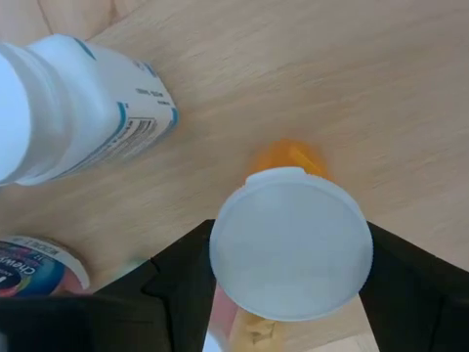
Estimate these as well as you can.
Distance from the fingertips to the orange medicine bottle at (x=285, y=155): 2 inches.
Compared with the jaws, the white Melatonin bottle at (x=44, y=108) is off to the left.
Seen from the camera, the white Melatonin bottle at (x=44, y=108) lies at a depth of 3 inches.
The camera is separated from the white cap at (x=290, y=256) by 3 inches.
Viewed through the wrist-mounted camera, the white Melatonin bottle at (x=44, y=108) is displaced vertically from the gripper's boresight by 2 inches up.
